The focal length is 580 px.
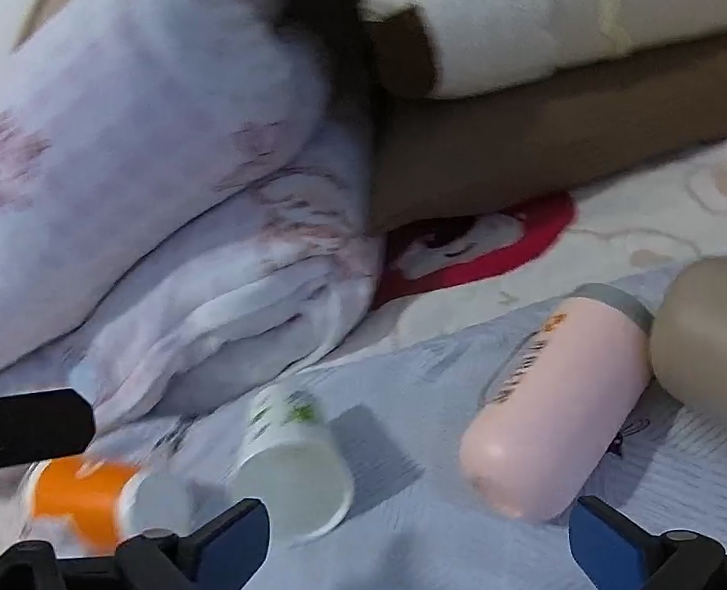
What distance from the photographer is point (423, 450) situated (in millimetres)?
331

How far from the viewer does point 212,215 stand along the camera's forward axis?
17.64 inches

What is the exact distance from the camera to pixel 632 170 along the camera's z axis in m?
0.469

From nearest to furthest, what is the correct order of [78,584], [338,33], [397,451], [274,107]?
[78,584]
[397,451]
[274,107]
[338,33]

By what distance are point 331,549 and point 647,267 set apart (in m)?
0.286

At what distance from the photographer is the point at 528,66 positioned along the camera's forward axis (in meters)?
0.424

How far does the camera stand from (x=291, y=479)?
30.6 cm

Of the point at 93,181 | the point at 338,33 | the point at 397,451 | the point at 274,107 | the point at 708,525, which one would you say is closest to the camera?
the point at 708,525

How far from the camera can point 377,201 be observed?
494 millimetres

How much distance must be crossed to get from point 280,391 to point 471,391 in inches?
4.66

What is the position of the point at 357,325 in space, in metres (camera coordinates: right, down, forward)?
(-0.005, 0.025, 0.477)

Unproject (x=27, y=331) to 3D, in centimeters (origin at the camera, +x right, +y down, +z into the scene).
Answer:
(-30.7, 2.3, 46.5)

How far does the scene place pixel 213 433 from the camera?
0.440 metres

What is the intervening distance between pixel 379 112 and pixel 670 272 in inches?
13.32

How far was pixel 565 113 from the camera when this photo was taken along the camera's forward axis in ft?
1.442

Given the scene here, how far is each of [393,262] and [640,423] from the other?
310mm

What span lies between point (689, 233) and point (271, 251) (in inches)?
12.13

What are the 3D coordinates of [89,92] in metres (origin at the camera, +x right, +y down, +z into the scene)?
(-0.187, -0.142, 0.347)

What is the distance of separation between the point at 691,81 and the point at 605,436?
339 mm

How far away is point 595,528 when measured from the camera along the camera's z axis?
0.103 m

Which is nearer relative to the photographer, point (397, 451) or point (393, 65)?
point (397, 451)

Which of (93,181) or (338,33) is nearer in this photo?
(93,181)

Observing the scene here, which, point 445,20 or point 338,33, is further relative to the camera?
point 338,33
